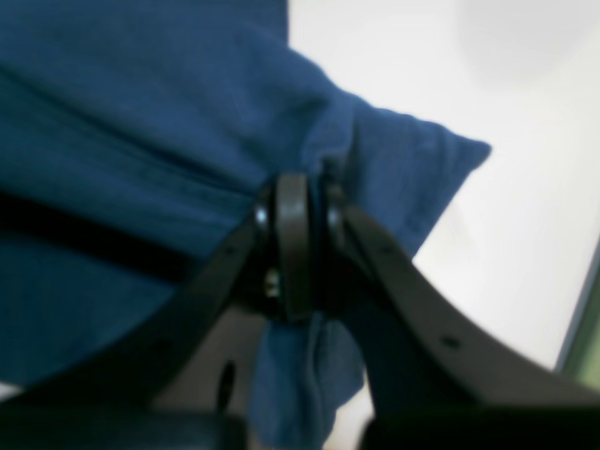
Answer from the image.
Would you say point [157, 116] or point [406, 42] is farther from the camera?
Point [406, 42].
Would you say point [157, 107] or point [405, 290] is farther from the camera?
Point [157, 107].
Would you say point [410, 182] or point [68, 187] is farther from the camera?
Point [410, 182].
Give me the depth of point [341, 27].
16 cm.
